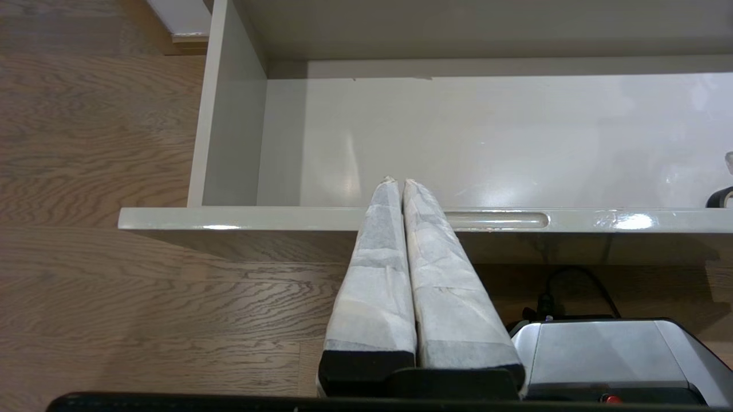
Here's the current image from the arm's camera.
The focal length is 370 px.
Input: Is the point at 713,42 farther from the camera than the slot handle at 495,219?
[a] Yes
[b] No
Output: a
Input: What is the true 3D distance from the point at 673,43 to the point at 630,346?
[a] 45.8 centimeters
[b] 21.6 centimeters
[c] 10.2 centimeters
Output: a
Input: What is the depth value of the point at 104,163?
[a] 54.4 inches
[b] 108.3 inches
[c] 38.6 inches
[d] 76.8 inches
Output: c
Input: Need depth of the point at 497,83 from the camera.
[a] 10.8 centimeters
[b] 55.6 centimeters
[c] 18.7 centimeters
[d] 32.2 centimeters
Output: b
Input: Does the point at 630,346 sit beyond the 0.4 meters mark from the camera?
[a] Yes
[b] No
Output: a
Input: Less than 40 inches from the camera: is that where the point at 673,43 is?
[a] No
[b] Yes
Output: b
